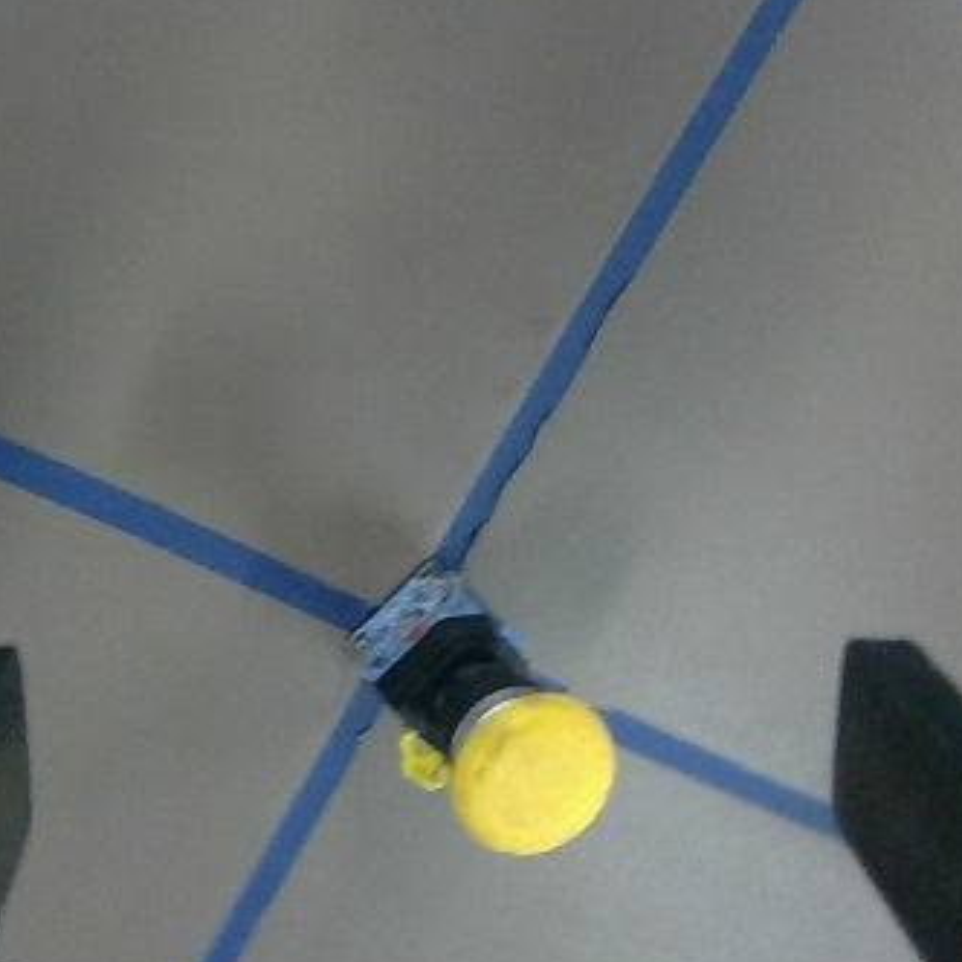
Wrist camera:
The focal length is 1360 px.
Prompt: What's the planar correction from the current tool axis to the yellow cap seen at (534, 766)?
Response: right by 3.4 centimetres; down by 9.6 centimetres

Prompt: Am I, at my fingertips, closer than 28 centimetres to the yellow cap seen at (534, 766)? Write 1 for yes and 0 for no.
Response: 1

